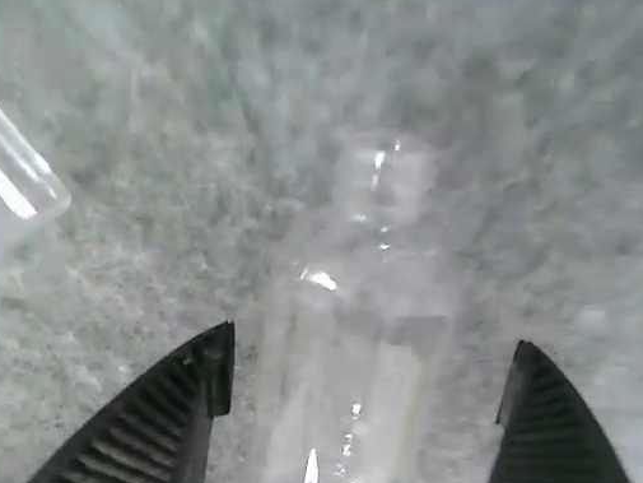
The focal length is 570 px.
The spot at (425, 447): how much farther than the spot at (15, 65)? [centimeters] 4.6 cm
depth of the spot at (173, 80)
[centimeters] 12.5 cm
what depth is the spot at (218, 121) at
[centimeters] 12.8 cm
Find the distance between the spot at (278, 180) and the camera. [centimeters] 13.4 cm
